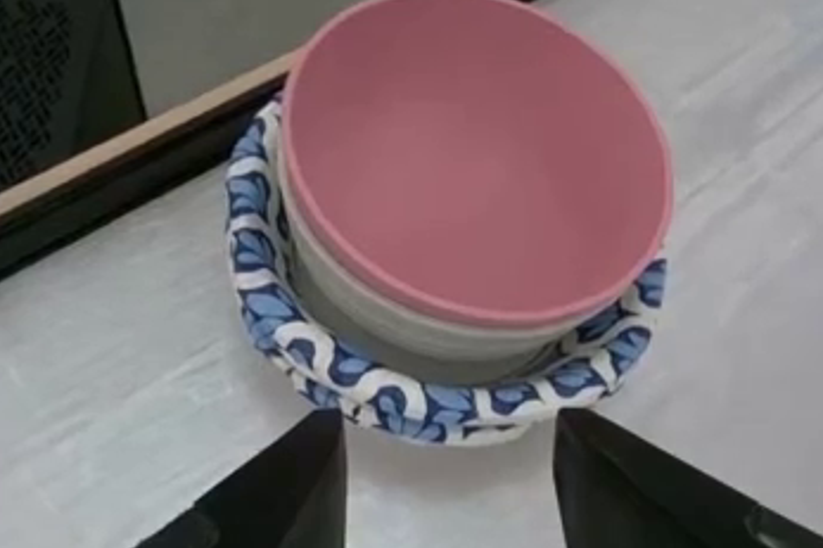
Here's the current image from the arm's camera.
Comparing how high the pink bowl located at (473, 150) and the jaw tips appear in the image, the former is higher.
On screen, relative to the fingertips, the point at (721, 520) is lower.
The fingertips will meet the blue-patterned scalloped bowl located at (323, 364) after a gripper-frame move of 3.1 cm to the left, 5.6 cm down and 15.4 cm forward.
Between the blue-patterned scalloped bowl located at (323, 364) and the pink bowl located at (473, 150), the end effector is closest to the blue-patterned scalloped bowl.
